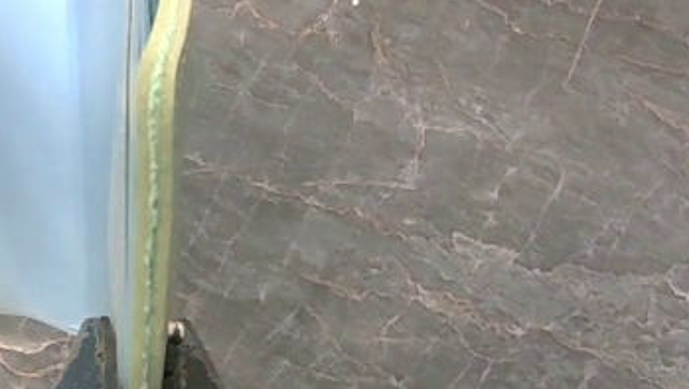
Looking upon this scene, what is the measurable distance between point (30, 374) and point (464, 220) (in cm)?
14.9

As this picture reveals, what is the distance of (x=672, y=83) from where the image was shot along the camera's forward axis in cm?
30.4

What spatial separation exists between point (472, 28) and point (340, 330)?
124 mm

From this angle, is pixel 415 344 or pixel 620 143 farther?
pixel 620 143

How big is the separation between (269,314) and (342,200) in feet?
0.153

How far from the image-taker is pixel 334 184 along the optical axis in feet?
0.964

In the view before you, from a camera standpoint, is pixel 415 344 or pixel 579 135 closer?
pixel 415 344

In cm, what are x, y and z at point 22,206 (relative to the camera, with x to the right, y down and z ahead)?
(-6.4, 0.2, 16.4)

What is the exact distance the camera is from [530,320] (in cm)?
26.5

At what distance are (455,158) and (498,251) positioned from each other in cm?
3.6

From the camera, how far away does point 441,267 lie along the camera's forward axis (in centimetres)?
27.5

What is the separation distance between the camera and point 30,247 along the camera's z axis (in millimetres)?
168

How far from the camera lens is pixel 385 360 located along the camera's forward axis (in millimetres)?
261

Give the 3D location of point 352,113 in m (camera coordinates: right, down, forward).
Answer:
(0.001, -0.028, 0.308)

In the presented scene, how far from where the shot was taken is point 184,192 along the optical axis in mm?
297

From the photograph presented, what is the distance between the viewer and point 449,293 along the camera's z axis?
271 mm

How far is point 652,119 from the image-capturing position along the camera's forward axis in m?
0.298

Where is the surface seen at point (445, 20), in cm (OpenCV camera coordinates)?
(3.4, -6.2, 32.6)

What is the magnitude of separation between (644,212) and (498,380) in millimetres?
70

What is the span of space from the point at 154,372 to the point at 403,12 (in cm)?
24.3
